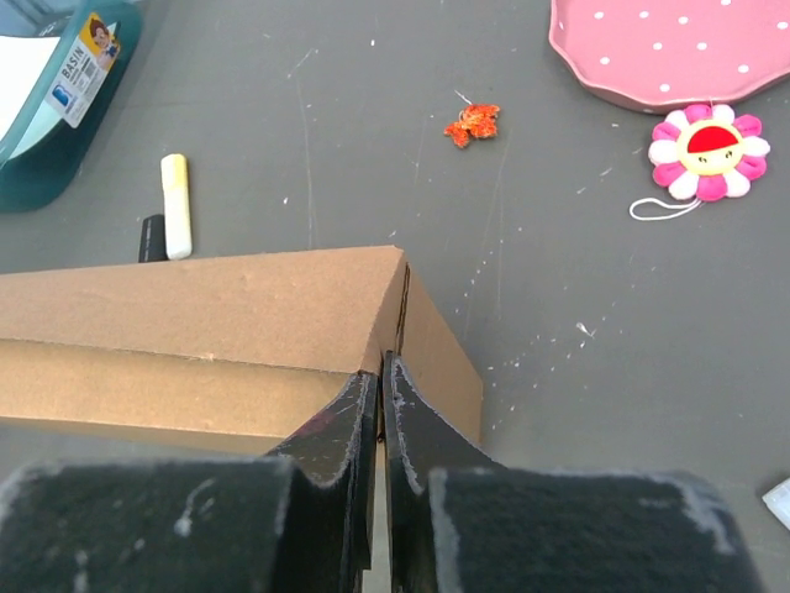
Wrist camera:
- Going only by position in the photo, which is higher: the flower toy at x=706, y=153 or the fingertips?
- The flower toy at x=706, y=153.
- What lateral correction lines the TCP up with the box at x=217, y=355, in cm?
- 5 cm to the left.
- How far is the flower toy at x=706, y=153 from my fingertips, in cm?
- Approx. 29 cm.
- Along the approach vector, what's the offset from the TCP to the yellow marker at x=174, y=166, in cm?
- Approx. 32 cm.
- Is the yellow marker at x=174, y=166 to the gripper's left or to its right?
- Left.
